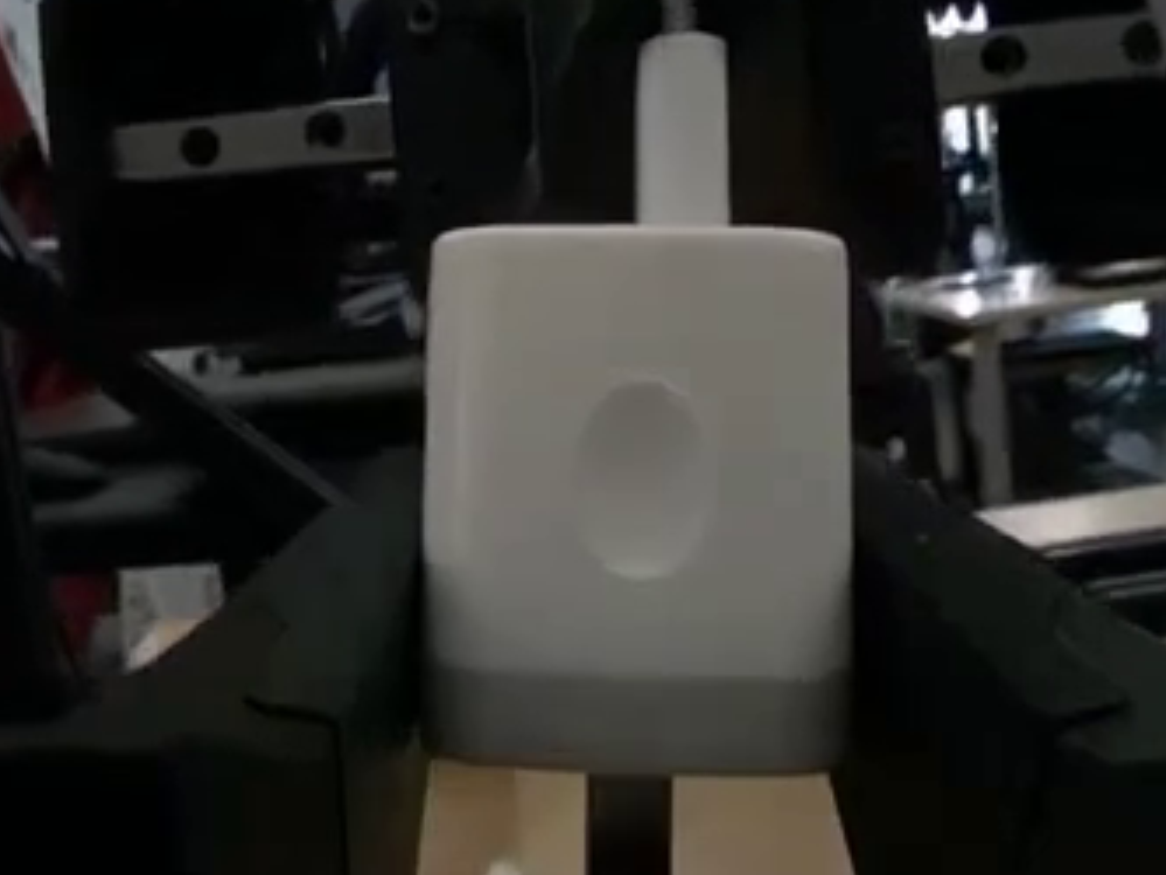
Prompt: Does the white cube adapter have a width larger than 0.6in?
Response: yes

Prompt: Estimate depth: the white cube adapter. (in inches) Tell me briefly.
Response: The depth of the white cube adapter is 3.4in.

